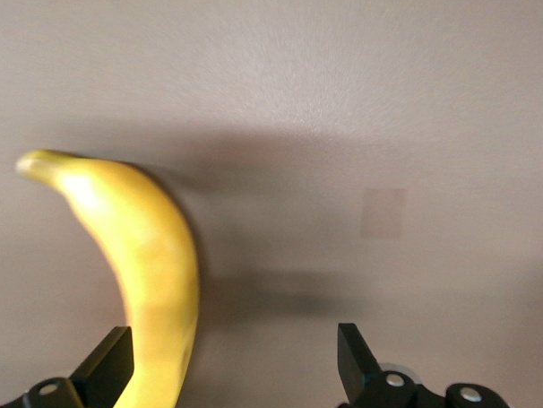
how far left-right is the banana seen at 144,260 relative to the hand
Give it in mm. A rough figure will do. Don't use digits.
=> Forty-four millimetres to the left.
